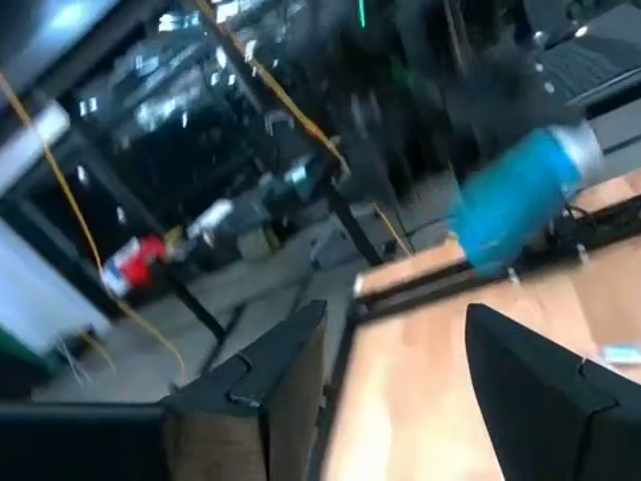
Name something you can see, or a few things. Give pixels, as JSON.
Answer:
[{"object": "tube", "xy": [526, 194]}]

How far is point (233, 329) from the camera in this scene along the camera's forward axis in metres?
3.29

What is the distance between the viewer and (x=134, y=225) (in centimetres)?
417.0

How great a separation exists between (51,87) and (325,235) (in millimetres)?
2479

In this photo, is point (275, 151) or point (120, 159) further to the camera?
point (120, 159)

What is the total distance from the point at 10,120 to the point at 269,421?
15.093 feet

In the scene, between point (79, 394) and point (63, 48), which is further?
point (79, 394)

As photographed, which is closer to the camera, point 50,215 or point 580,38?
point 580,38

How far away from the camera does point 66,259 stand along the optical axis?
4.58 metres

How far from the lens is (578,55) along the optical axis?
3.506 ft

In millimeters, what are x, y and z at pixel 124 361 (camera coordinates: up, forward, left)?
(-1098, 4042, 1764)

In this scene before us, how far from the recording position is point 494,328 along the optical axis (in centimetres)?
8.7

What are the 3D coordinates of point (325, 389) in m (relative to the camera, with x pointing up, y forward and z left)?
(-0.244, 0.707, -0.009)

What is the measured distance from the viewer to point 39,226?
4.40 meters

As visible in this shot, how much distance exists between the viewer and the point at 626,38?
1.00m

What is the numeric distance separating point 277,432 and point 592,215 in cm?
73.9

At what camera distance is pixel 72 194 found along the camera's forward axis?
13.388ft

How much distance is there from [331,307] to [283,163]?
1217mm
